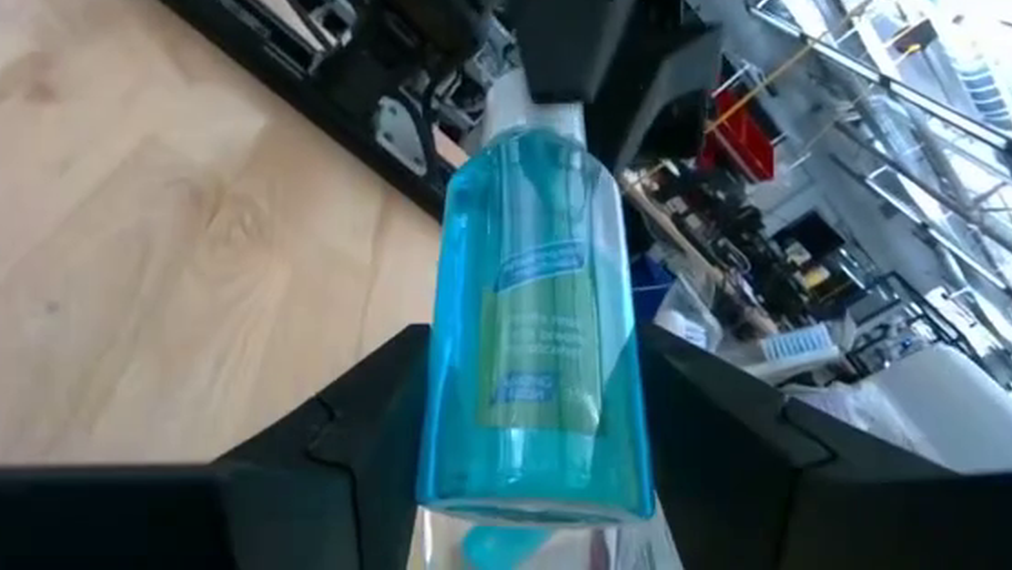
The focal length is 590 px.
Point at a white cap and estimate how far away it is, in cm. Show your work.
Position in the image: (510, 108)
Opposite edges: (486, 107), (581, 107)
Apparent size = 581 − 486 = 95 px
True size ≈ 1.9 cm
Distance = focal length × true size ÷ apparent size = 590 × 1.9 ÷ 95 = 11.8 cm
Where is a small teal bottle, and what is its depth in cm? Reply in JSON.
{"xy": [534, 454], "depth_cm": 8.0}
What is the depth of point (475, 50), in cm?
41.2
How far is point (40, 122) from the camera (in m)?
0.25
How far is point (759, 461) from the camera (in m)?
0.07
